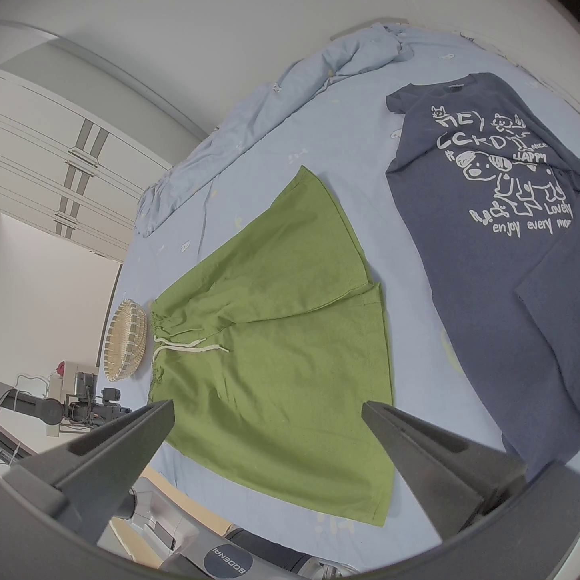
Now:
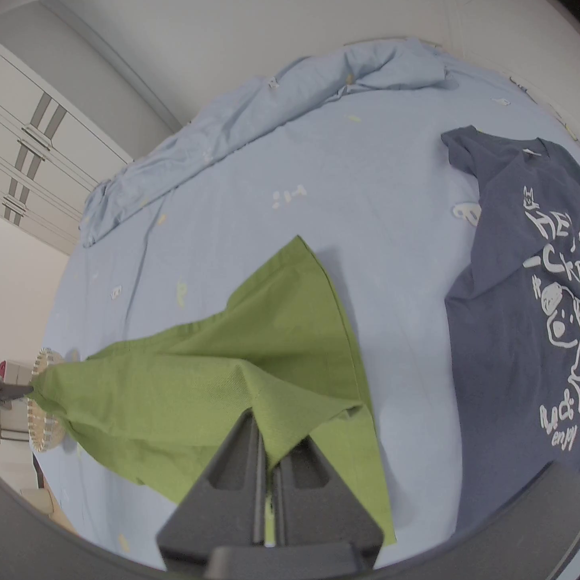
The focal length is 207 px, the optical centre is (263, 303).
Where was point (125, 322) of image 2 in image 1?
[198, 257]
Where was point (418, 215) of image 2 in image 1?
[370, 144]
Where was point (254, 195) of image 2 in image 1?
[277, 161]
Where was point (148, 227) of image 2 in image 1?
[204, 201]
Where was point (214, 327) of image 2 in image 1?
[262, 217]
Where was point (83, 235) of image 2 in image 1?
[142, 228]
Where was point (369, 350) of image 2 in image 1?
[347, 207]
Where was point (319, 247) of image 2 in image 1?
[316, 174]
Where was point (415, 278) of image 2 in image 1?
[368, 171]
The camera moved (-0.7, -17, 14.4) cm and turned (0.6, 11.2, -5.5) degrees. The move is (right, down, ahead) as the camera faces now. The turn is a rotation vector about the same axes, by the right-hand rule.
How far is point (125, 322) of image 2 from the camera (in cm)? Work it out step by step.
In image 1: (198, 257)
Lens distortion: too large to triangulate
Estimated depth ≈ 33.4 cm
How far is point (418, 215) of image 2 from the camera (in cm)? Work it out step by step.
In image 1: (370, 144)
Lens distortion: too large to triangulate
Estimated depth ≈ 17.6 cm
